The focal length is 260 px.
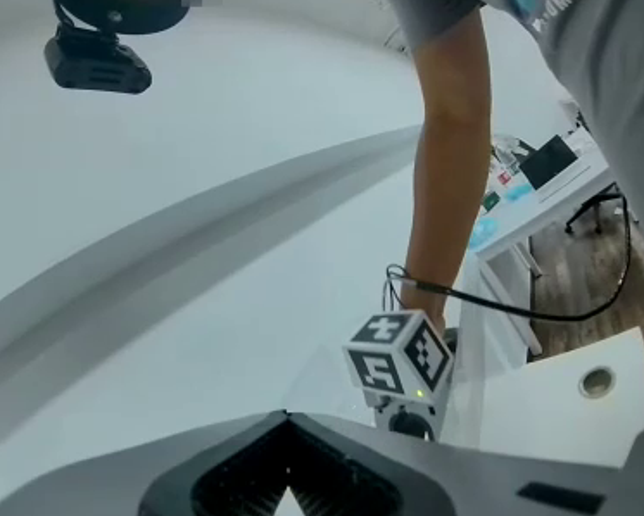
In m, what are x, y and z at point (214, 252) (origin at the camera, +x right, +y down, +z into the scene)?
(-0.256, -0.015, 0.594)

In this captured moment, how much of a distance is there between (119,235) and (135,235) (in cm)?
3.7

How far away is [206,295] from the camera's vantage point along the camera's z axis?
53.5 centimetres

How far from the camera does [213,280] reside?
0.56 metres

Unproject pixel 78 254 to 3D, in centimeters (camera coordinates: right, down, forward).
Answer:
(-39.1, -1.4, 31.8)

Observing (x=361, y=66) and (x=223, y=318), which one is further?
(x=361, y=66)

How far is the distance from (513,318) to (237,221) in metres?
1.31

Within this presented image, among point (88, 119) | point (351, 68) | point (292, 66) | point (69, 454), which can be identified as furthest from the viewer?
point (351, 68)

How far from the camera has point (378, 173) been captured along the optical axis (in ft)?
3.68

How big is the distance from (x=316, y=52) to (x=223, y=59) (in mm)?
667

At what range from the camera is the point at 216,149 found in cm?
56.0

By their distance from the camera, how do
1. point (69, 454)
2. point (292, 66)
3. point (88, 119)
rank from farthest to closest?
point (292, 66) > point (88, 119) > point (69, 454)

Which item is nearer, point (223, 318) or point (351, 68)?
point (223, 318)

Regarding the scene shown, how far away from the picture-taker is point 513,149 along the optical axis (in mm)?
1775

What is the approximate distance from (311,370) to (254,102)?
0.77m

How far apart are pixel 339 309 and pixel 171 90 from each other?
2.497 ft

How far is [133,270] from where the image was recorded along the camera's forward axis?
478 millimetres

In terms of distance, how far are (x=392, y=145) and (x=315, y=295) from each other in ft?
3.36

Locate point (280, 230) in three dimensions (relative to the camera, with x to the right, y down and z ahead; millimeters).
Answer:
(-115, -79, 723)

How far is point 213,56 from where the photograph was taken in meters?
0.77

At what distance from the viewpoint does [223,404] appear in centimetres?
44.5

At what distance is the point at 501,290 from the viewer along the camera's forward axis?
112.2cm

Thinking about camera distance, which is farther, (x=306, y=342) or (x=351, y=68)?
(x=351, y=68)
